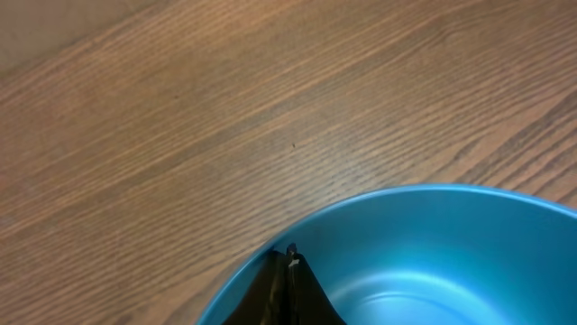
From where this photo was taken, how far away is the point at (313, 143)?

It's about 0.213 meters away.

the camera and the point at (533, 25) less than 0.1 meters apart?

no

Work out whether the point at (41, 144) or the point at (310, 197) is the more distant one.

That would be the point at (41, 144).

